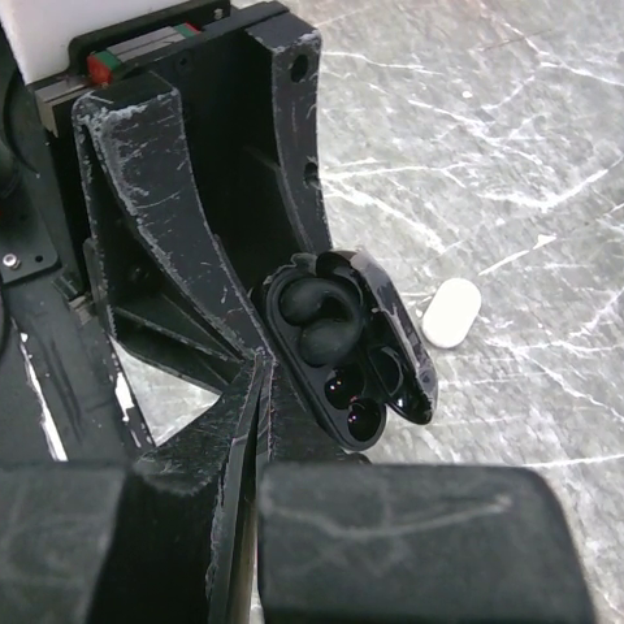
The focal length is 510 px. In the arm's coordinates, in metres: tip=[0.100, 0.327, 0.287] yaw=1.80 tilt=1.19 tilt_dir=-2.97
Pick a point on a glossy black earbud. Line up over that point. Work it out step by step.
Glossy black earbud: at (319, 306)
Spot straight below the gripper: (232, 435)
Offset right in the picture ≈ 0.017 m
Offset up in the picture ≈ 0.021 m
Picture right, in the arm's axes = (cos(yaw), sin(yaw)) = (cos(1.80), sin(1.80)) = (-0.227, 0.974)
Picture up, in the arm's axes = (-sin(yaw), cos(yaw)) = (-0.974, -0.227)
Move = offset right · picture right + offset up · picture up = 0.017 · (-0.227, 0.974) + 0.021 · (-0.974, -0.227) = (-0.024, 0.012) m
New position = tip + move = (0.100, 0.327) + (-0.024, 0.012) = (0.076, 0.339) m
Length of the move = √((-0.024)² + 0.012²) = 0.027 m
Lined up before the move (within 0.02 m)? 0.027 ≥ 0.02, so no
